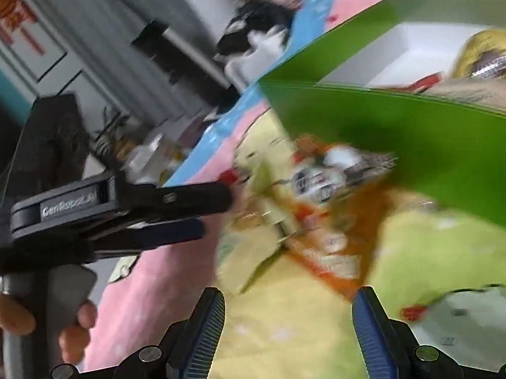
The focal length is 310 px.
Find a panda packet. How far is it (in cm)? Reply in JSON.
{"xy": [336, 199], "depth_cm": 17.1}
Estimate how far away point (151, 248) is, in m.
0.233
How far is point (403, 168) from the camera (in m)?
0.176
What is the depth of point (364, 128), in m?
0.172
